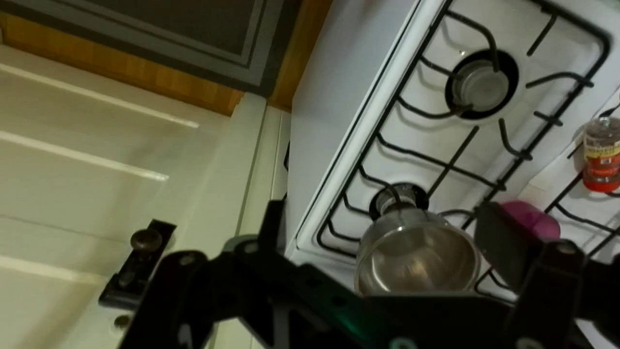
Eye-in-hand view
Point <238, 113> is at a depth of one hundred twenty-four centimetres.
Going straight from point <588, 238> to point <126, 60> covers one hundred fifty-three centimetres.
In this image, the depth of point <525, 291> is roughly nine centimetres.
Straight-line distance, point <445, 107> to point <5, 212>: eighty-six centimetres.
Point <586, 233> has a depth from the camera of sixty-three centimetres.
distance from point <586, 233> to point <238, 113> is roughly one hundred two centimetres
